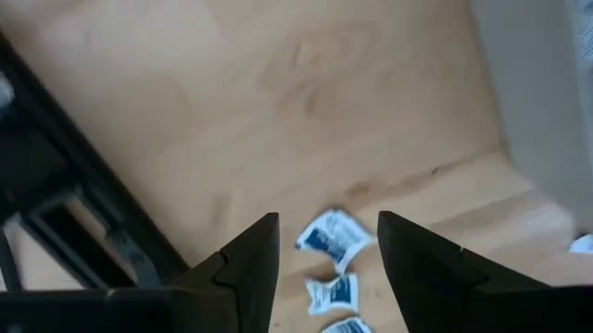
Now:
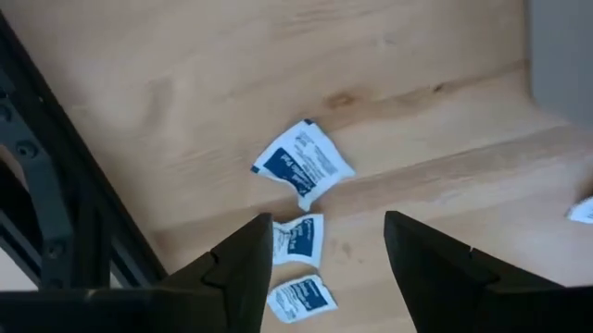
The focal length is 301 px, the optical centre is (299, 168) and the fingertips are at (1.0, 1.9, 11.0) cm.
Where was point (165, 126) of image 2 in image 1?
[225, 224]
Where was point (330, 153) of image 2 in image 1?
[354, 228]
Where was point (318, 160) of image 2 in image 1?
[346, 234]
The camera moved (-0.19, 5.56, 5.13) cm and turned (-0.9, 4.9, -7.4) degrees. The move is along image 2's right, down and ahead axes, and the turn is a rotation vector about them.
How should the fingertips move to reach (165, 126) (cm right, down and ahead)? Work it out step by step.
In image 1: (225, 224)
Lens distortion: small
Without the rotation = (225, 224) rotated by (0.9, -4.9, 7.4) degrees = (191, 209)
Parallax in y = 209 − 126 = 83 px
Pixels from centre = 209 − 168 = 41 px
Depth = (focal length × move down − pixels from centre × move ahead) / parallax = (301 × 5.56 − 41 × 5.13) / 83 = (1673.56 − 210.33) / 83 = 1463.23 / 83 = 17.6 cm
Right of the camera = (x − centre x) × depth / focal length = (165 − 299) × 17.6 / 301 = -7.8 cm
Down from the camera = (y − centre y) × depth / focal length = (126 − 168) × 17.6 / 301 = -2.5 cm
Offset = (right, down, depth) − fingertips = (-7.8, -2.5, 17.6) − (1.0, 1.9, 11.0) = (-8.8, -4.4, 6.6) cm
If I closed now, would that point be between the fingertips? no
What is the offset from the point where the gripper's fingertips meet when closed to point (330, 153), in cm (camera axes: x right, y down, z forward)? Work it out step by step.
In image 1: (354, 228)
Lens distortion: small
Without the rotation = (354, 228) rotated by (0.9, -4.9, 7.4) degrees = (320, 227)
Parallax in y = 227 − 153 = 74 px
Pixels from centre = 227 − 168 = 59 px
Depth = (focal length × move down − pixels from centre × move ahead) / parallax = (301 × 5.56 − 59 × 5.13) / 74 = (1673.56 − 302.67) / 74 = 1370.89 / 74 = 18.5 cm
Right of the camera = (x − centre x) × depth / focal length = (330 − 299) × 18.5 / 301 = 1.9 cm
Down from the camera = (y − centre y) × depth / focal length = (153 − 168) × 18.5 / 301 = -0.9 cm
Offset = (right, down, depth) − fingertips = (1.9, -0.9, 18.5) − (1.0, 1.9, 11.0) = (0.9, -2.8, 7.5) cm
If I closed now, would that point be between the fingertips? no
